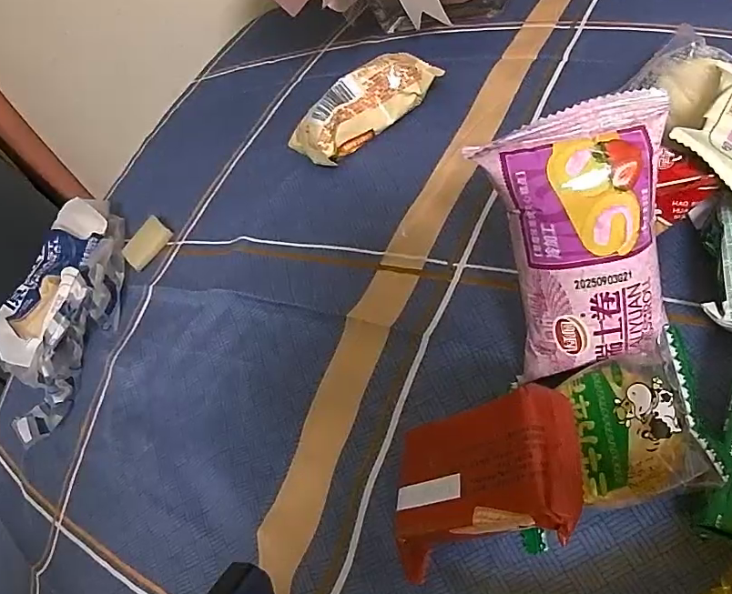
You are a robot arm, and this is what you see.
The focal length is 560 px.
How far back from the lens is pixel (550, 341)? about 188 mm
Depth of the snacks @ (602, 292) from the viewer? about 170 mm
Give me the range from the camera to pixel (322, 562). about 216 mm
